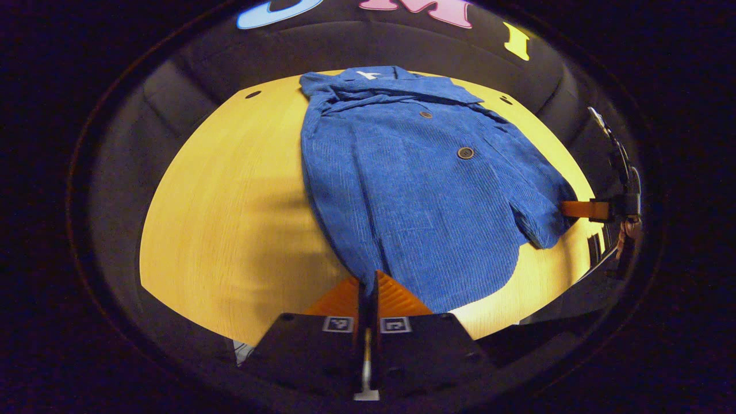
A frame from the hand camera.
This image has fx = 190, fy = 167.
The depth of the blue shirt at column 414, row 184 is 18.0 cm.
The depth of the wooden table at column 229, row 219 is 17.4 cm.
The depth of the surface at column 350, row 139 is 21.9 cm.
The depth of the surface at column 402, row 172 is 18.6 cm.
The depth of the surface at column 226, row 292 is 13.2 cm.
